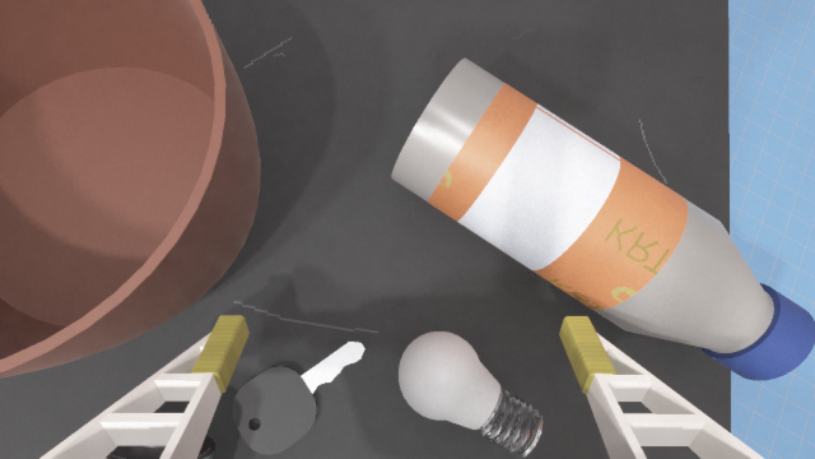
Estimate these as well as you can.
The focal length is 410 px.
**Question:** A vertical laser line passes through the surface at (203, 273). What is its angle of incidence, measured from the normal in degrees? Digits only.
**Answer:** 86

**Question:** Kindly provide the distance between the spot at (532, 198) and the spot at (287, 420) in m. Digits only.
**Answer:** 0.11

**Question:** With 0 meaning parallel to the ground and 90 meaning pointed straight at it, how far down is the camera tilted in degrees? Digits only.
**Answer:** 77

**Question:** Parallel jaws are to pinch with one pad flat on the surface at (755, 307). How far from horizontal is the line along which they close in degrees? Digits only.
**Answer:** 69

